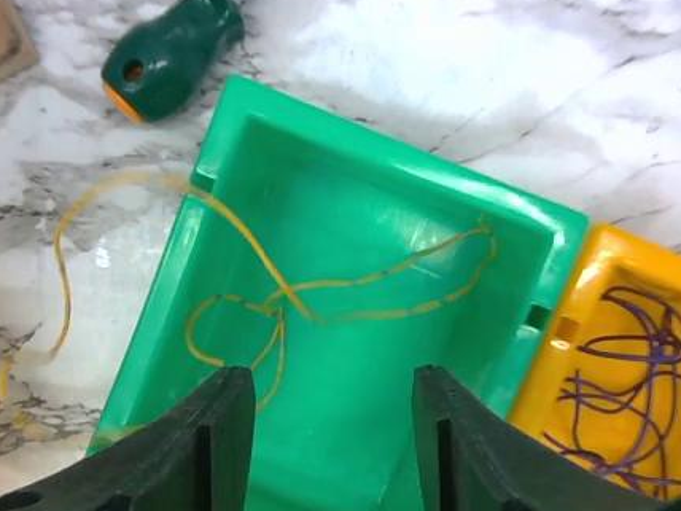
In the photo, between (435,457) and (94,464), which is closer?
(94,464)

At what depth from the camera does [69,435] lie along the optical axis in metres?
0.278

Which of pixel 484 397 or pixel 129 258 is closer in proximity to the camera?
pixel 484 397

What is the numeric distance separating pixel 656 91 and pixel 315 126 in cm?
16.5

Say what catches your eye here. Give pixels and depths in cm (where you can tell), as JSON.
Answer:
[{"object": "green bin", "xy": [354, 217], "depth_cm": 26.8}, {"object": "lone orange-yellow wire", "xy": [290, 292]}, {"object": "green-handled screwdriver", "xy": [180, 46], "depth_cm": 24.3}]

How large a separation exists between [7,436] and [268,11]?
220 mm

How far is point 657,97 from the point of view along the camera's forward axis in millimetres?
267

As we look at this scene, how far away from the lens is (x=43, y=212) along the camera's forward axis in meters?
0.275

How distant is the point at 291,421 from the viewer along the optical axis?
0.273 m

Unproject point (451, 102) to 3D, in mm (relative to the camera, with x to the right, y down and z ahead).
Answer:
(47, -65, 269)

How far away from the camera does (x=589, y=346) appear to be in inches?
10.31

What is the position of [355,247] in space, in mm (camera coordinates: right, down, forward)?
(7, -3, 269)

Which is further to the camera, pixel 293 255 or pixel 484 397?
pixel 293 255

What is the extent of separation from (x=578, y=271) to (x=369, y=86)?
4.94 inches

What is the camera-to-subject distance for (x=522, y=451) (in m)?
0.088

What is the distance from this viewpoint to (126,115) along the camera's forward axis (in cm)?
27.3

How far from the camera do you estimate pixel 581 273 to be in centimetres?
19.1

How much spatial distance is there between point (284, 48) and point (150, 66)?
0.192 feet
